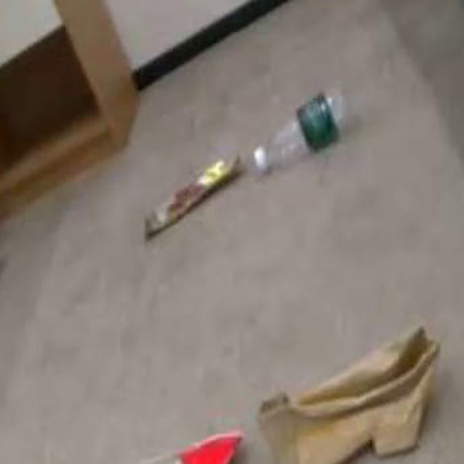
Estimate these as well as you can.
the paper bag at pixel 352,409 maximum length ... 16.8 centimetres
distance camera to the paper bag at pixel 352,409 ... 66.3 centimetres
